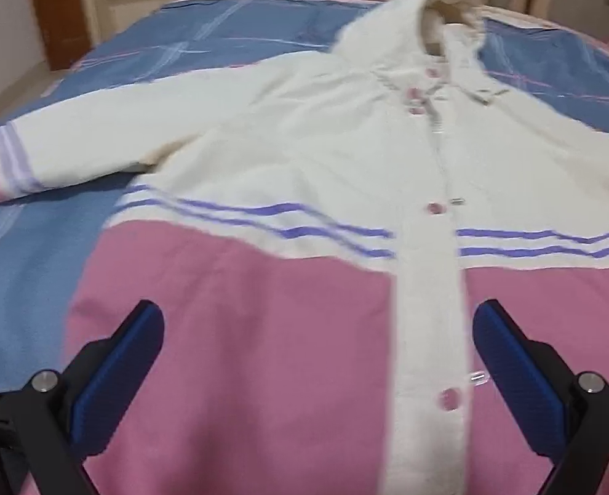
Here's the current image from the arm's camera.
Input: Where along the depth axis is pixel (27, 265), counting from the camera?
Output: 25cm
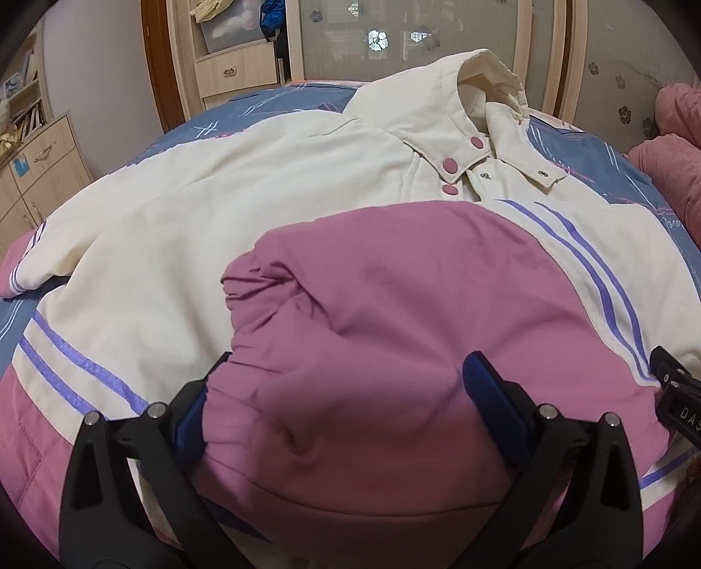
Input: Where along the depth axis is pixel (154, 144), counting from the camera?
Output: 45cm
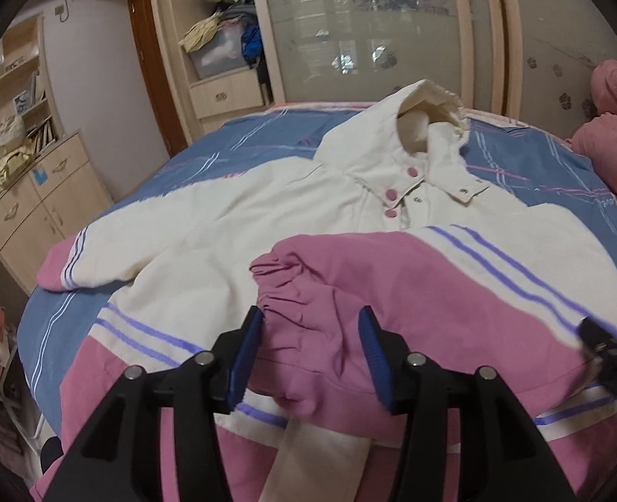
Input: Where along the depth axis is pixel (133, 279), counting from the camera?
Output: 23cm
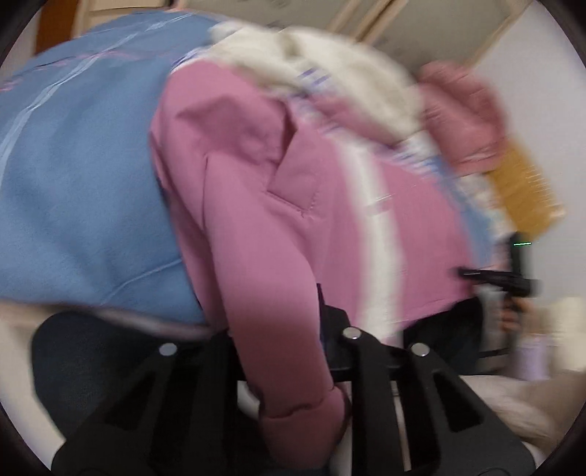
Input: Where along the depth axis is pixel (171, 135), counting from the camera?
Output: 11cm
